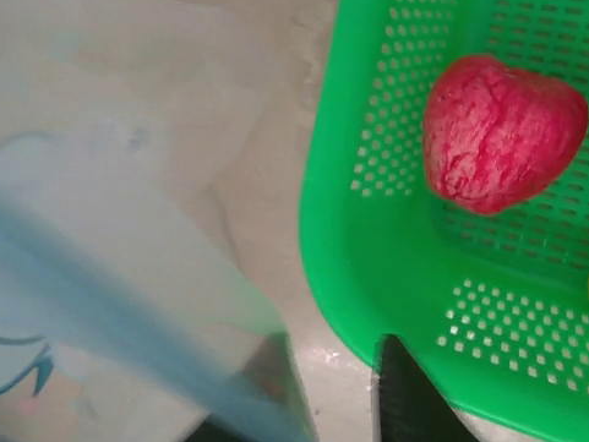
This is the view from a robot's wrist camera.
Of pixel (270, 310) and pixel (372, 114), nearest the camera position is pixel (372, 114).
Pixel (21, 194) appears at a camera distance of 15.3 inches.
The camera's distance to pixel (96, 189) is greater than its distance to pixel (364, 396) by 2.6 inches.
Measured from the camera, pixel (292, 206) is 12.0 inches away.
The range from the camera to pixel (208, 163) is 12.9 inches.
